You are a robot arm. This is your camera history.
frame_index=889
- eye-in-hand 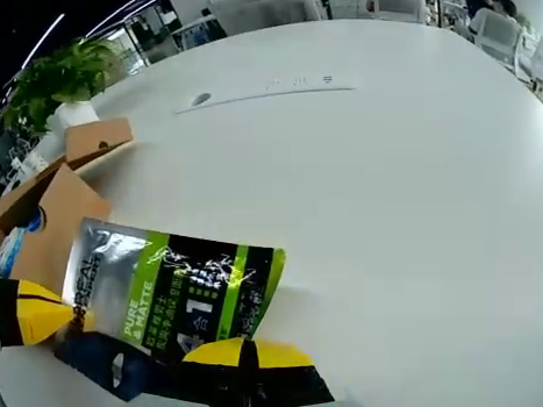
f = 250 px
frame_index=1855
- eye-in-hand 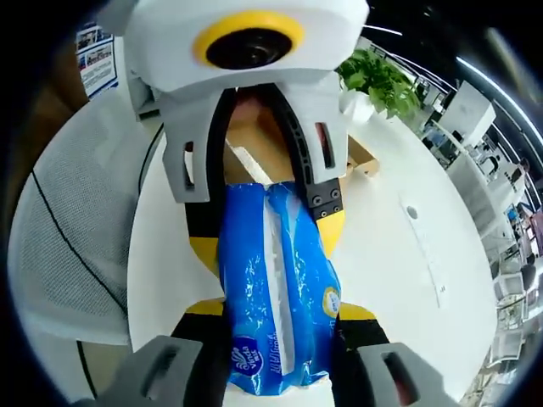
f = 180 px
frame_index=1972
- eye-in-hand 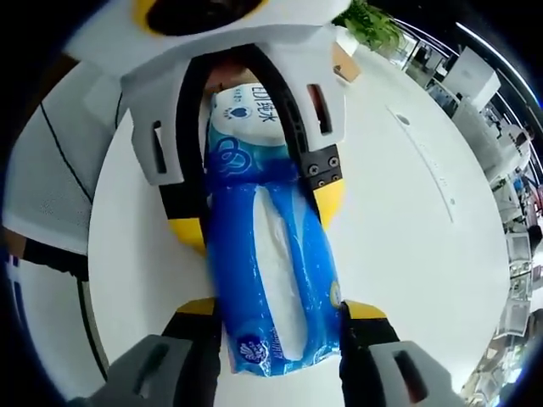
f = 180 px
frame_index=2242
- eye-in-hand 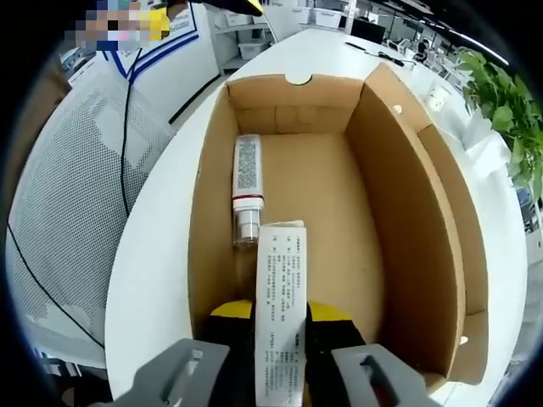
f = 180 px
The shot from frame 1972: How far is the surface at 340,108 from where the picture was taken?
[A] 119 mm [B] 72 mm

B

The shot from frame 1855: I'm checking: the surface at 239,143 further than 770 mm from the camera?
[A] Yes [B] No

B

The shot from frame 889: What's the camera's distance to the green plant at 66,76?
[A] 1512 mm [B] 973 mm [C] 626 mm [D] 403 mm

D

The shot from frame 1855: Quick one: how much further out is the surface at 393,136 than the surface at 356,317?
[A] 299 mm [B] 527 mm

B

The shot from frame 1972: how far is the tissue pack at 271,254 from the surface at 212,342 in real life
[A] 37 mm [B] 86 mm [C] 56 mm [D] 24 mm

C

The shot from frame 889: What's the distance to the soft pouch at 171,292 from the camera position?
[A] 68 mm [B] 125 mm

B

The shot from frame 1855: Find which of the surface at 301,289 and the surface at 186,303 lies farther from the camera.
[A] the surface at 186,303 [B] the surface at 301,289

A

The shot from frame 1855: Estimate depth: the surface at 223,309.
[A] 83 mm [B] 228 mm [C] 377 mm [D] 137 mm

A

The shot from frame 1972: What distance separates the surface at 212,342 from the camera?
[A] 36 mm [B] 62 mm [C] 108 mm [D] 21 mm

B

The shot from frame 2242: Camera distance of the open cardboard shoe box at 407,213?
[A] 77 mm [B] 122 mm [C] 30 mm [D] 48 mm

B

